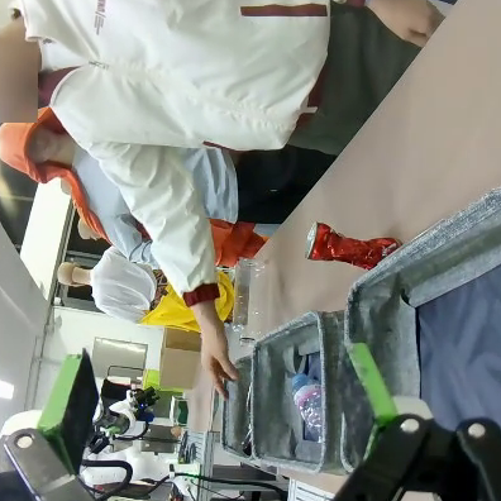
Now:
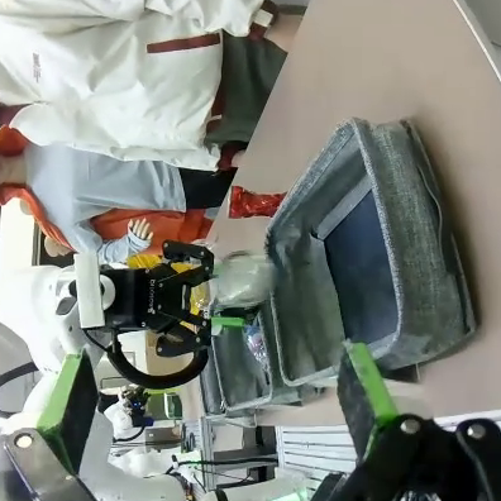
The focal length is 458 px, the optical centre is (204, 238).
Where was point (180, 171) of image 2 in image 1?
[238, 179]
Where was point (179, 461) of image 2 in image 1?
[176, 471]
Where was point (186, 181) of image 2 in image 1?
[243, 191]
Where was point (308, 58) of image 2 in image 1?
[426, 92]
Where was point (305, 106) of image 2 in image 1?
[414, 146]
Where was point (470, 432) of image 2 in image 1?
on the gripper
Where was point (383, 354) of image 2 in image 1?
hidden
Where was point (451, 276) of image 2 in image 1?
out of view
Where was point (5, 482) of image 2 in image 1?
on the gripper
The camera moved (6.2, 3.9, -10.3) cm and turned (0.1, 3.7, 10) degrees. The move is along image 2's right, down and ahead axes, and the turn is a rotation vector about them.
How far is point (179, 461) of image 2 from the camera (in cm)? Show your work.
In image 1: (176, 471)
Lens distortion: too large to triangulate
Depth by eye ≈ 235.1 cm
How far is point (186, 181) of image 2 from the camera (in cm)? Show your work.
In image 1: (243, 191)
Lens distortion: small
Corrected for the turn = (243, 191) rotated by (-0.1, -3.7, -10) degrees = (205, 188)
Shift in x = 205 - 186 = 19 px
Pixels from centre = 205 - 204 = 1 px
Depth = (focal length · move right - pixels from centre · move ahead) / shift = (458 · 6.2 - 1 · (-10.3)) / 19 = (2839.6 - (-10.3)) / 19 = 2849.9 / 19 = 150.0 cm
